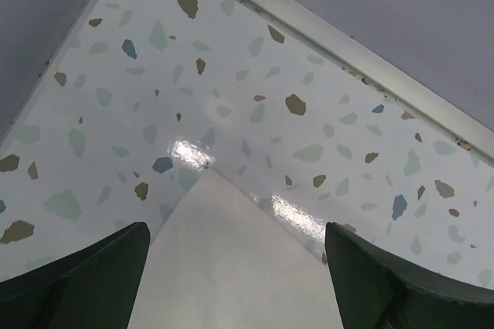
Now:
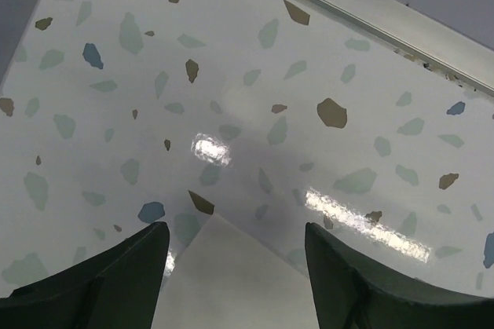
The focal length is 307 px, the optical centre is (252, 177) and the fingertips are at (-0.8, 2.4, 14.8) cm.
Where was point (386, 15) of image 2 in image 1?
[337, 42]
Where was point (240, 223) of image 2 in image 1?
[227, 177]
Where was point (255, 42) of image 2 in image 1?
[246, 51]
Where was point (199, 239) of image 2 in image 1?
[197, 187]
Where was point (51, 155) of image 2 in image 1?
[91, 117]
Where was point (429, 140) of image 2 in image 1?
[359, 129]
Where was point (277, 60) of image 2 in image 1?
[260, 64]
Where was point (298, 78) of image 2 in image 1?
[274, 78]
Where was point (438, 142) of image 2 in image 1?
[366, 130]
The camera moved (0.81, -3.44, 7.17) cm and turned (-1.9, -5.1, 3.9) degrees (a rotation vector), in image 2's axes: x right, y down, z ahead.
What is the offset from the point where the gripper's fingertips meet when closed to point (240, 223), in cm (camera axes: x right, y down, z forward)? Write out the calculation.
Same point in image 1: (227, 177)
Lens distortion: small
Corrected for the turn = (227, 177) rotated by (1.9, 5.1, -3.9) degrees = (254, 168)
Parallax in y = 168 - 223 = -55 px
Pixels from centre = 168 - 177 = -9 px
Depth = (focal length * move down - pixels from centre * move ahead) / parallax = (307 * (-3.44) - (-9) * 7.17) / (-55) = (-1056.08 - (-64.53)) / (-55) = -991.55 / (-55) = 18.0 cm
Right of the camera = (x - centre x) * depth / focal length = (240 - 252) * 18.0 / 307 = -0.7 cm
Down from the camera = (y - centre y) * depth / focal length = (223 - 177) * 18.0 / 307 = 2.7 cm
From the fingertips = (right, down, depth) - fingertips = (-0.7, 2.7, 18.0) - (-0.8, 2.4, 14.8) = (0.1, 0.3, 3.2) cm
Would the fingertips close on that exact spot? no
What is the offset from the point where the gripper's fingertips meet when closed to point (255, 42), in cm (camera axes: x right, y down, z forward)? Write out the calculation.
Same point in image 1: (246, 51)
Lens distortion: small
Corrected for the turn = (246, 51) rotated by (1.9, 5.1, -3.9) degrees = (264, 39)
Parallax in x = 264 - 255 = 9 px, too small to triangulate
Depth ~ 17.0 cm
Right of the camera = (x - centre x) * depth / focal length = (255 - 252) * 17.0 / 307 = 0.2 cm
Down from the camera = (y - centre y) * depth / focal length = (42 - 177) * 17.0 / 307 = -7.5 cm
From the fingertips = (right, down, depth) - fingertips = (0.2, -7.5, 17.0) - (-0.8, 2.4, 14.8) = (1.0, -9.9, 2.2) cm
Would the fingertips close on that exact spot? no
